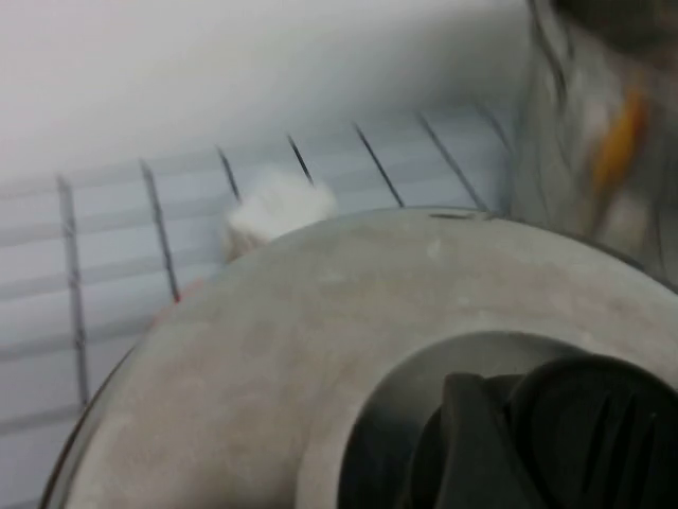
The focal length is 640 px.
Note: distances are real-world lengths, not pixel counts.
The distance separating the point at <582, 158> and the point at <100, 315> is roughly 268 mm.
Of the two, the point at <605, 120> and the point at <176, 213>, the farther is the point at <176, 213>.
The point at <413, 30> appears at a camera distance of 460 mm.
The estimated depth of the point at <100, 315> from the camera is 355 mm.
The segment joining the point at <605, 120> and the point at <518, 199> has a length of 99 mm.
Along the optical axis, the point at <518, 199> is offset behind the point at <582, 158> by 71 mm.
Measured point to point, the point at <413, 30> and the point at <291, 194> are 160 mm apart.
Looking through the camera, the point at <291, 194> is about 400 mm away.
